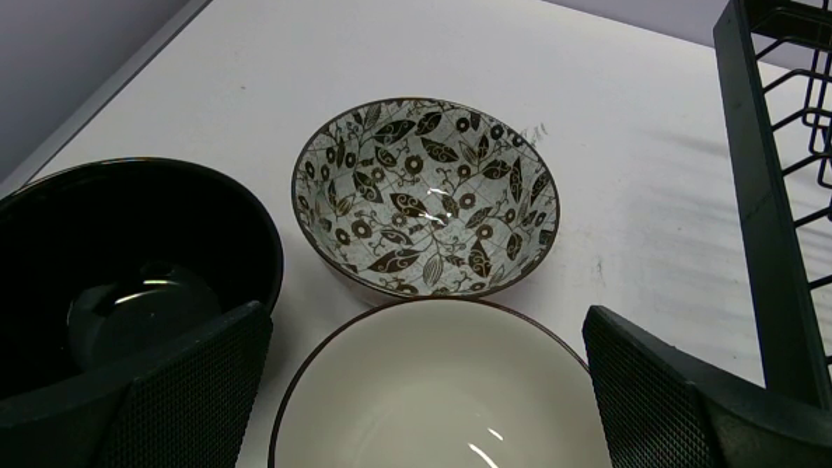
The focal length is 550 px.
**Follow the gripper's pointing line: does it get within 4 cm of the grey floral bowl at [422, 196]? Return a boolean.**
False

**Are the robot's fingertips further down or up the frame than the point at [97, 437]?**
Up.

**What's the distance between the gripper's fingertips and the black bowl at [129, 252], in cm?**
Approximately 15.6 cm.

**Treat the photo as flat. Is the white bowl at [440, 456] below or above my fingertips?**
Below.

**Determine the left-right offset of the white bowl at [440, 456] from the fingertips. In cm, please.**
Right by 0.4 cm.

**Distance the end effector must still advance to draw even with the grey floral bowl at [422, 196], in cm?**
Approximately 12.8 cm.

